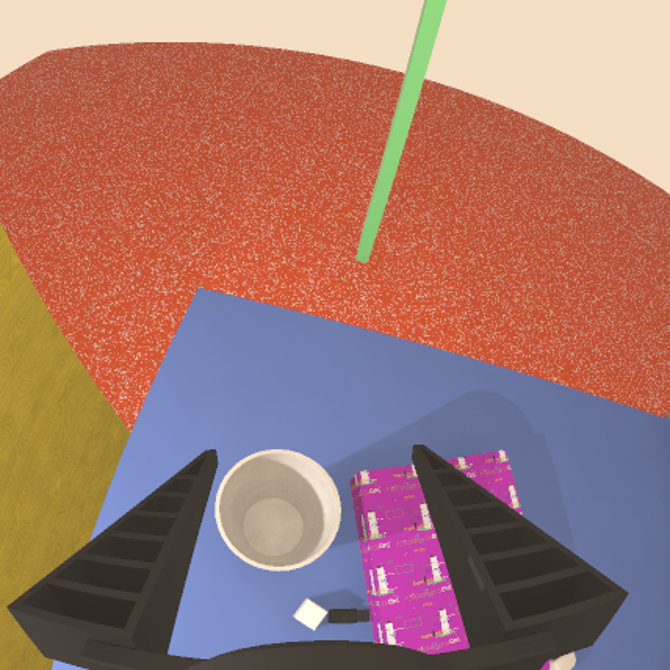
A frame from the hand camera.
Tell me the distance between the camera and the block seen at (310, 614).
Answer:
285 mm
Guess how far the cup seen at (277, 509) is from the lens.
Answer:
349 mm
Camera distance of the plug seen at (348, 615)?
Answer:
299 mm
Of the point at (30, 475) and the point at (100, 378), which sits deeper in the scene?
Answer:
the point at (100, 378)
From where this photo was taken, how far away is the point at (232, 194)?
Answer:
1987 mm
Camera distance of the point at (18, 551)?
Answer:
576 mm
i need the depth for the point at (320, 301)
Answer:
1668 mm
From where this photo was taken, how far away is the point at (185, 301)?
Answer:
1555 mm
